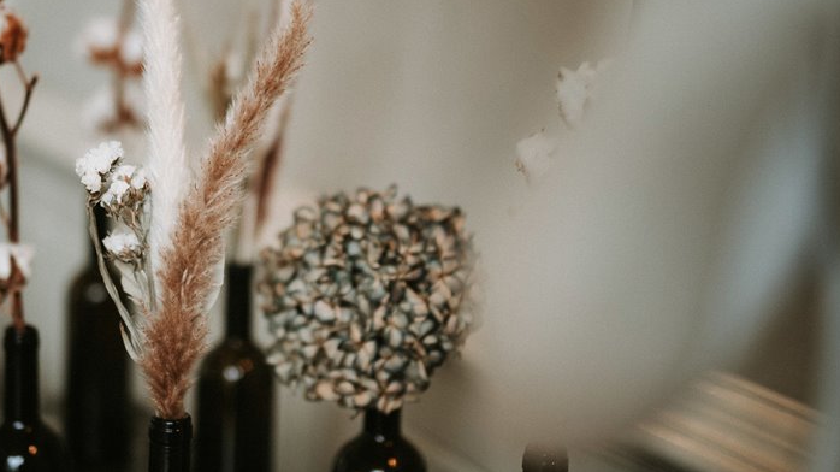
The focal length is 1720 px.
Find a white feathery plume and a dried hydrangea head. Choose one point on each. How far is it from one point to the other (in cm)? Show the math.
White feathery plume: at (163, 98), depth ~ 117.5 cm
Dried hydrangea head: at (368, 298), depth ~ 131.3 cm
Gap in the image plane ~ 20.9 cm
Depth gap = 131.3 - 117.5 = 13.8 cm
Total distance = sqrt(gap in the image plane**2 + depth gap**2) = sqrt(20.9**2 + 13.8**2) = 25.0 cm
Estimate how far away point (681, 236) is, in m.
1.18
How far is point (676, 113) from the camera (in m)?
1.18
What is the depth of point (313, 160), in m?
1.69
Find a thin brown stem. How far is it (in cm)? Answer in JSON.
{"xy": [10, 178], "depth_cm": 141.4}
